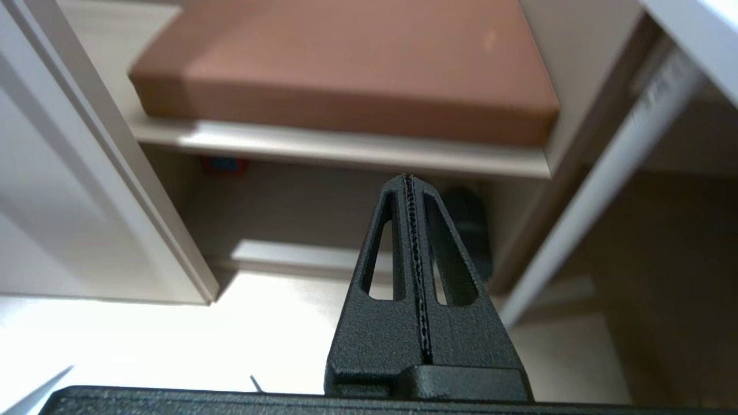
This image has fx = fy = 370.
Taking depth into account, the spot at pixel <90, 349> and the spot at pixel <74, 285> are 147 millimeters apart.
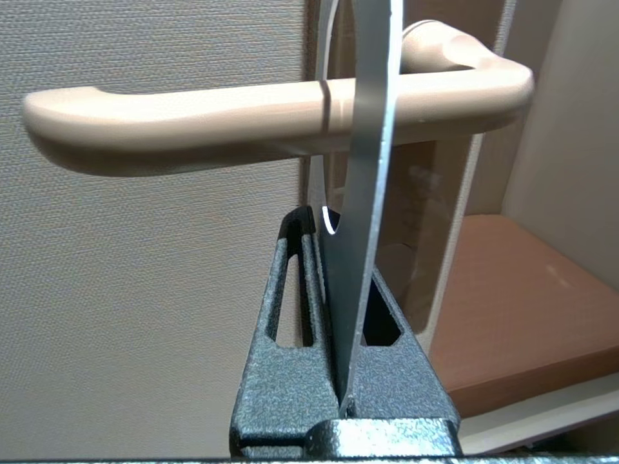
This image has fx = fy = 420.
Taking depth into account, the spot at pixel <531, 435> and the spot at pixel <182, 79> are 728 millimeters apart.
